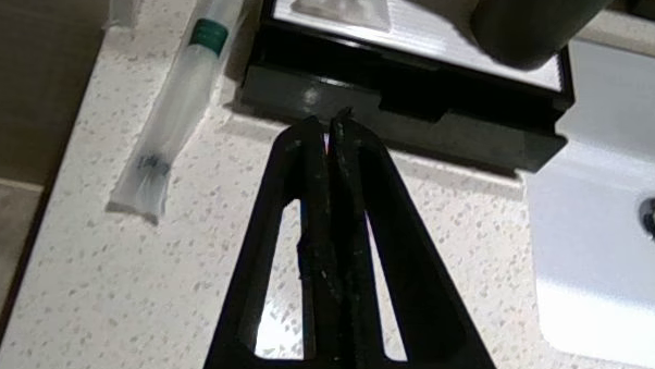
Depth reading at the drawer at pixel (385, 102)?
47.5 cm
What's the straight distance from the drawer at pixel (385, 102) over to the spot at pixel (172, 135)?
14.3 cm
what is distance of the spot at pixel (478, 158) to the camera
50.4 cm
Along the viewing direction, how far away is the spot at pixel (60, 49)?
51.3 cm
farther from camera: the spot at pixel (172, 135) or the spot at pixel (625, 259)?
The spot at pixel (625, 259)
